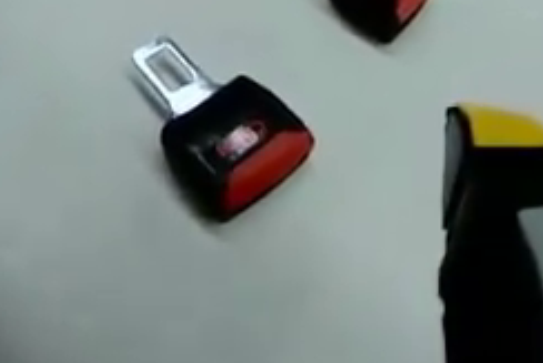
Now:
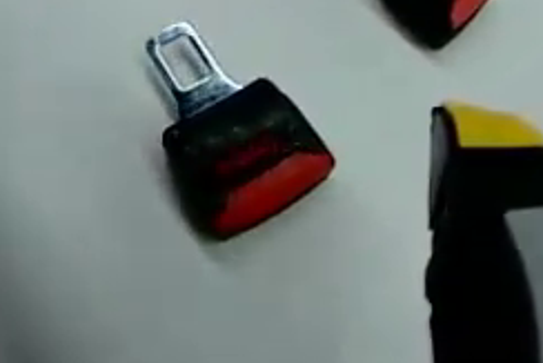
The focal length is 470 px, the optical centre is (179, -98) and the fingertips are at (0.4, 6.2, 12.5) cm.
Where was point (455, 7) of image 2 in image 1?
[399, 7]
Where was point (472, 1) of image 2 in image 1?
[414, 0]
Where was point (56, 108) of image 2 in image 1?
[49, 118]
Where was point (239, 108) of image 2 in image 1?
[224, 102]
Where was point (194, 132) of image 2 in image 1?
[187, 127]
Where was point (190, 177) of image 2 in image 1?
[186, 166]
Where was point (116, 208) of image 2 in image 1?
[113, 203]
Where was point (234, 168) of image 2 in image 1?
[226, 153]
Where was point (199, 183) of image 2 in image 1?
[195, 170]
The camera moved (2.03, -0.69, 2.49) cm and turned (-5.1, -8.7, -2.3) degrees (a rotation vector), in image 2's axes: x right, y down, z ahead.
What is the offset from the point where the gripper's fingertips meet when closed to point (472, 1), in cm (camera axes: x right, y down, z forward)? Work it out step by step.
In image 1: (414, 0)
Lens distortion: too large to triangulate
Depth ≈ 17.1 cm
Right of the camera ≈ 12.7 cm
Down from the camera ≈ 4.3 cm
Offset = (right, down, depth) - fingertips = (12.7, 4.3, 17.1) - (0.4, 6.2, 12.5) = (12.3, -1.9, 4.6) cm
Is that point where the fingertips would close? no
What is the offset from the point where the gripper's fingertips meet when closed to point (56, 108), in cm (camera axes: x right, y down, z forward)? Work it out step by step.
In image 1: (49, 118)
Lens distortion: significant, but it mostly cancels in the depth
Without the rotation = (49, 118) rotated by (5.1, 8.7, 2.3) degrees = (119, 60)
Parallax in x = 119 - 56 = 63 px
Pixels from centre = 119 - 179 = -60 px
Depth = (focal length * move right - pixels from centre * move ahead) / parallax = (470 * 2.03 - (-60) * 2.49) / 63 = (954.1 - (-149.4)) / 63 = 1103.5 / 63 = 17.5 cm
Right of the camera ≈ -5.0 cm
Down from the camera ≈ 8.5 cm
Offset = (right, down, depth) - fingertips = (-5.0, 8.5, 17.5) - (0.4, 6.2, 12.5) = (-5.4, 2.3, 5.0) cm
Is that point where the fingertips would close? no
